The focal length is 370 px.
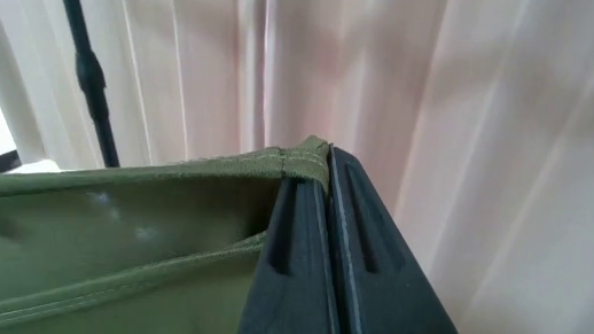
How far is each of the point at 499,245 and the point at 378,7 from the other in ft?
1.368

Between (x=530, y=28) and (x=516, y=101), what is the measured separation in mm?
93

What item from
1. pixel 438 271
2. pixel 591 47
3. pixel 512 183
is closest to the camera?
pixel 591 47

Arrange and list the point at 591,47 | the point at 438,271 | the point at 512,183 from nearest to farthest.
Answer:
the point at 591,47 < the point at 512,183 < the point at 438,271

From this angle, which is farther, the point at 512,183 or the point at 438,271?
the point at 438,271

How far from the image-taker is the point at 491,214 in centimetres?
58.4

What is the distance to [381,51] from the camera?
21.28 inches

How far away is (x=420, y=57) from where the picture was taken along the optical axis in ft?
1.687

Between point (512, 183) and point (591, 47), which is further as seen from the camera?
point (512, 183)

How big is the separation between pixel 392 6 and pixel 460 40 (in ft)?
0.328

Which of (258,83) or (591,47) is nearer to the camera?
(591,47)

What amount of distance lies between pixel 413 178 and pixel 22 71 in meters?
1.049

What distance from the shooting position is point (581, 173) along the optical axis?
0.495 meters

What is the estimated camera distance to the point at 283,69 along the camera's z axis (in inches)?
24.28

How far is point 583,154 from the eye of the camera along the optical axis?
482 mm

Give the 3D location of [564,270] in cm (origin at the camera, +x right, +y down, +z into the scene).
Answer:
(42.5, 16.4, 58.2)

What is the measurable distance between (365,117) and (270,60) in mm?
186

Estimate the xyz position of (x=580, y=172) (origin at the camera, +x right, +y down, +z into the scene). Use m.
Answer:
(0.380, 0.008, 0.494)

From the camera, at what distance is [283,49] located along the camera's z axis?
0.598 metres

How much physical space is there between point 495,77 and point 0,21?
1135mm

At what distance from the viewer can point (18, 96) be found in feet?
3.582

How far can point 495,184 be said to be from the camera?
0.560 metres

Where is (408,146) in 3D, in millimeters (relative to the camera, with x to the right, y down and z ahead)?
(176, -32, 587)
